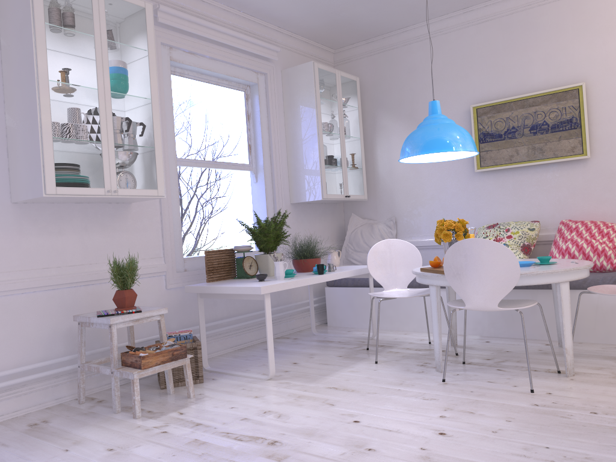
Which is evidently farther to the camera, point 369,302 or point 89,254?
point 369,302

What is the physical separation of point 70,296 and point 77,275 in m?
0.14

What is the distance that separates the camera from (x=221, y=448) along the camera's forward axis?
2387 mm

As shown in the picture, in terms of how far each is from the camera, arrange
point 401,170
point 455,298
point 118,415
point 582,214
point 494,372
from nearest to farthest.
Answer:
point 118,415 < point 494,372 < point 455,298 < point 582,214 < point 401,170

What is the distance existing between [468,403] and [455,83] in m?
3.39

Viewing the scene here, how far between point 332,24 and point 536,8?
1.83 m

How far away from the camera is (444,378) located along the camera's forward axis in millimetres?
3158

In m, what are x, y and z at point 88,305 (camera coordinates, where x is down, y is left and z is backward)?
(0.49, 1.44, -3.51)

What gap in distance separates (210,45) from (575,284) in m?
3.44

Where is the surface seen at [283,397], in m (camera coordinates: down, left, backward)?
(0.96, 0.14, -3.08)

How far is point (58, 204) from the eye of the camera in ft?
11.1

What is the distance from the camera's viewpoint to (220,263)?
404 centimetres

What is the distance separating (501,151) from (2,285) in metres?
4.08

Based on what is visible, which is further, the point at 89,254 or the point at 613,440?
the point at 89,254

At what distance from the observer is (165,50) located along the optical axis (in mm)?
4174

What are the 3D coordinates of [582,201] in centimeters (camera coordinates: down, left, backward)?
(-25, -233, -453)

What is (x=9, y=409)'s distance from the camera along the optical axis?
3.06 metres

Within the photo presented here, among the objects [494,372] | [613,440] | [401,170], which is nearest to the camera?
[613,440]

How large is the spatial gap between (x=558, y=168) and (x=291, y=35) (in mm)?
2808

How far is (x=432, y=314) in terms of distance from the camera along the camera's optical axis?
11.1ft

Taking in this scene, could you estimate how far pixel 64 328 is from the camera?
11.1ft

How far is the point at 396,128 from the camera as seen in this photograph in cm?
556

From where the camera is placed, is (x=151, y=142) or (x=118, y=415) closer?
(x=118, y=415)
